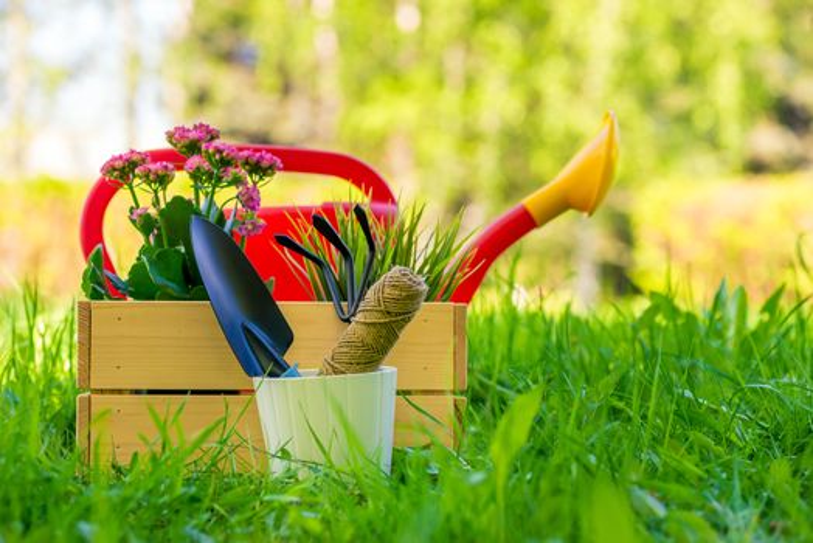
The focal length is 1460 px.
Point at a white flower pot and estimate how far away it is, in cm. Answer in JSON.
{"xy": [329, 418], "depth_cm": 125.1}
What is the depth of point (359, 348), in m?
1.251
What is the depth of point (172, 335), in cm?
134.6
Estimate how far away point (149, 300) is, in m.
1.385
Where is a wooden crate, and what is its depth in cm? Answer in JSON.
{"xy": [219, 385], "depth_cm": 135.1}
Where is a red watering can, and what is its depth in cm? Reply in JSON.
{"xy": [384, 205], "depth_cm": 155.9}
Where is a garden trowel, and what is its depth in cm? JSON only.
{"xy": [241, 303], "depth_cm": 128.2}
